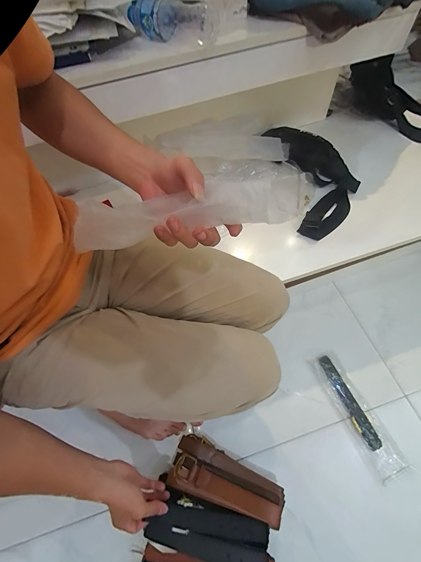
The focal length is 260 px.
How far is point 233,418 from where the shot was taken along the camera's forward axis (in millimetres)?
725

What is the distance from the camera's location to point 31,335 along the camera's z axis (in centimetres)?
36.4

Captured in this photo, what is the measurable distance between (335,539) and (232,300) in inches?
24.12

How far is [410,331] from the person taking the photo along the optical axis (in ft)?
2.58

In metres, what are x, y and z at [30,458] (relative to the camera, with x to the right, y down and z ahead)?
(-0.240, 0.237, 0.346)

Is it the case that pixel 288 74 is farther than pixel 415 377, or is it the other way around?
pixel 415 377

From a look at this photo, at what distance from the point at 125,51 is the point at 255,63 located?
0.965 ft

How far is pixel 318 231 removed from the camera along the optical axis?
63.0 cm

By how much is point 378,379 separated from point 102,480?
730 millimetres

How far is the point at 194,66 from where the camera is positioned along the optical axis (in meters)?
0.56

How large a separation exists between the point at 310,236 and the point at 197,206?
1.468 ft

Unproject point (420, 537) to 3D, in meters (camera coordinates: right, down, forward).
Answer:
(0.478, 0.584, 0.573)

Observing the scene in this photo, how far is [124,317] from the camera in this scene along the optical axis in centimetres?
42.8

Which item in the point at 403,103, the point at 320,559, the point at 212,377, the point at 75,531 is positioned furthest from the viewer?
the point at 403,103

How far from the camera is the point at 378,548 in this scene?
56.5 cm

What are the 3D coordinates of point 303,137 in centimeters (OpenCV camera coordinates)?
(29.1, -44.5, 78.9)

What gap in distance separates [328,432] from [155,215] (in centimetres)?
72.3

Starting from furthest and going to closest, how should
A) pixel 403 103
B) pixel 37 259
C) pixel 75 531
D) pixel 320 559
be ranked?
1. pixel 403 103
2. pixel 75 531
3. pixel 320 559
4. pixel 37 259

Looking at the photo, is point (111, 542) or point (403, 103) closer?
point (111, 542)

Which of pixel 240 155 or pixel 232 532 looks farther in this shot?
pixel 240 155

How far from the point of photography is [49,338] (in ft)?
1.25

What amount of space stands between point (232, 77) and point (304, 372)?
0.81 meters

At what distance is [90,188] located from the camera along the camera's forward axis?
2.659 ft
